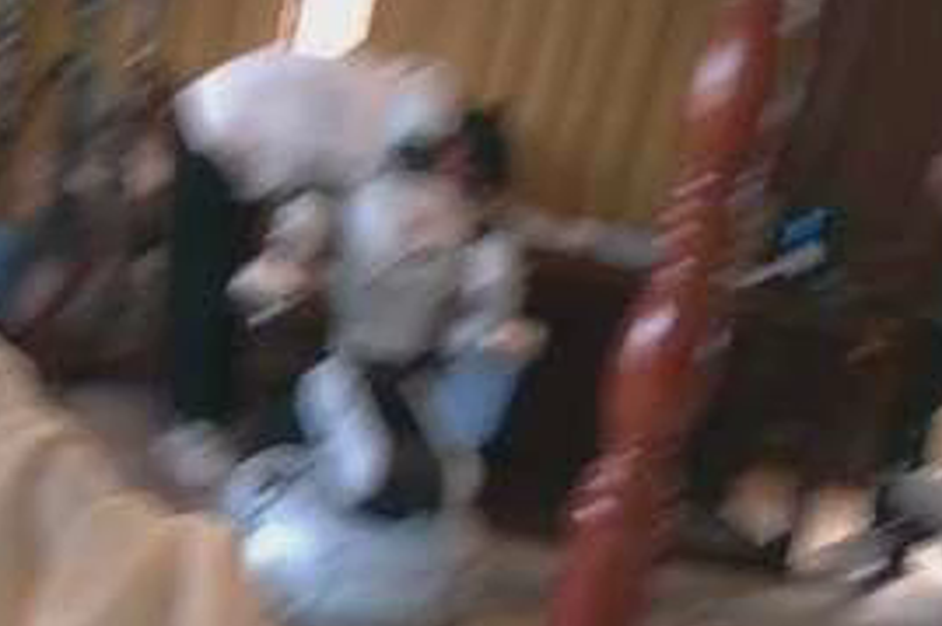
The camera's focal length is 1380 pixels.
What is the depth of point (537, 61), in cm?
536.1
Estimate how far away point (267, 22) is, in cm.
498.8
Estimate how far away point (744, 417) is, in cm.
390.4
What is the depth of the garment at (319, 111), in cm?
324.1
